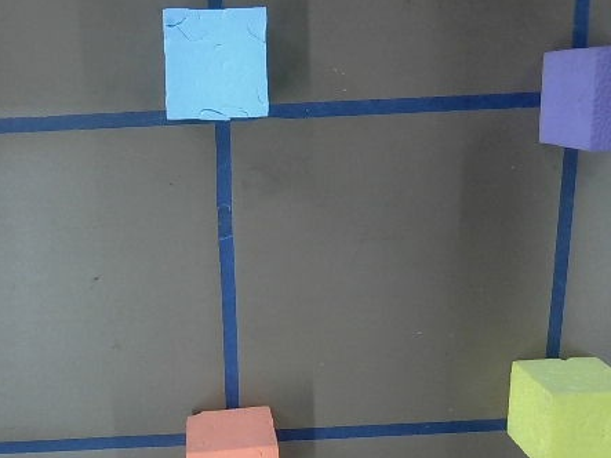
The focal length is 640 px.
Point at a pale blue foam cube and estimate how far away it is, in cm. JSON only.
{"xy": [215, 47], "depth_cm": 36.0}
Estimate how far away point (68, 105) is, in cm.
42.4
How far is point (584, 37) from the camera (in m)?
0.417
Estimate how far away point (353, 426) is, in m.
0.482
